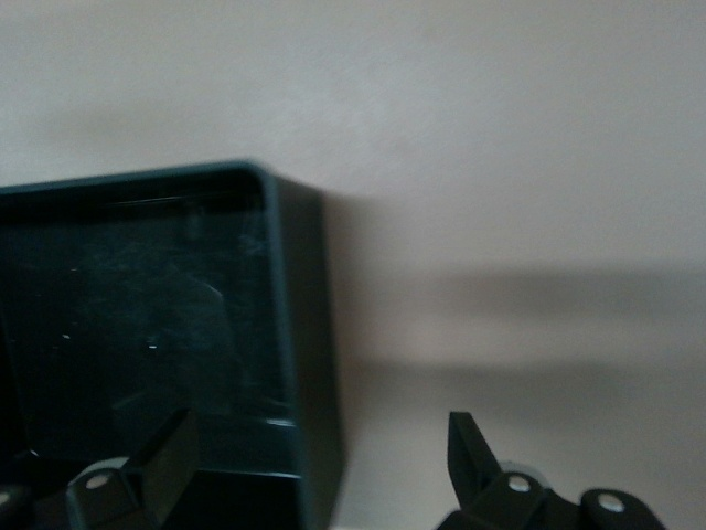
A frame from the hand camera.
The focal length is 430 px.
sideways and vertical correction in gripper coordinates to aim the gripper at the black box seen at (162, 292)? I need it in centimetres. It's 13.6 cm to the left and 2.1 cm up.
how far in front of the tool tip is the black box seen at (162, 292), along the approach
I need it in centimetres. 16.8 cm or so.
